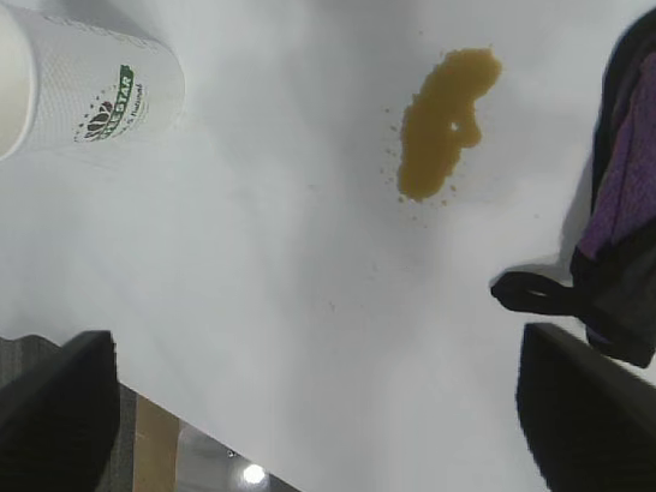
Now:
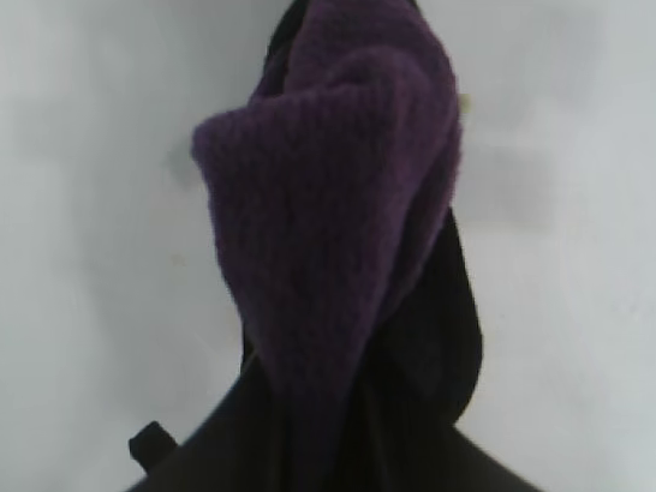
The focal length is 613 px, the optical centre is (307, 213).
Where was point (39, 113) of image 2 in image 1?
[223, 93]
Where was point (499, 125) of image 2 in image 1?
[517, 79]
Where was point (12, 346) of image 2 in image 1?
[196, 253]
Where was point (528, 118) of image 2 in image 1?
[536, 73]
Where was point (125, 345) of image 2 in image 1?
[270, 248]
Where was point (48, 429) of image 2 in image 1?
[217, 311]
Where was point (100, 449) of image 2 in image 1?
[250, 325]
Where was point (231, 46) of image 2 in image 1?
[345, 40]
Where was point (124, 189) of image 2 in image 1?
[274, 139]
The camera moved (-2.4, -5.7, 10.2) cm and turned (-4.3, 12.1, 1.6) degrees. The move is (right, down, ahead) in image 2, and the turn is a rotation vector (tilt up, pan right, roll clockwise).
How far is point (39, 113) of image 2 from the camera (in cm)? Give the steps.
Match in image 1: (223, 93)
Lens distortion: small
Without the rotation = (223, 93) rotated by (4.3, -12.1, -1.6) degrees = (78, 41)
Shift in y = 41 − 113 = -72 px
Pixels from centre = 41 − 213 = -172 px
Depth = (focal length × move down − pixels from centre × move ahead) ÷ shift = (613 × (-5.7) − (-172) × 10.2) ÷ (-72) = (-3494.1 − (-1754.4)) ÷ (-72) = -1739.7 ÷ (-72) = 24.2 cm
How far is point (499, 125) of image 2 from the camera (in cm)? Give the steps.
Match in image 1: (517, 79)
Lens distortion: small
Without the rotation = (517, 79) rotated by (4.3, -12.1, -1.6) degrees = (378, 33)
Shift in x = 378 − 499 = -121 px
Pixels from centre = 378 − 307 = 71 px
Depth = (focal length × move right − pixels from centre × move ahead) ÷ shift = (613 × (-2.4) − 71 × 10.2) ÷ (-121) = (-1471.2 − 724.2) ÷ (-121) = -2195.4 ÷ (-121) = 18.1 cm
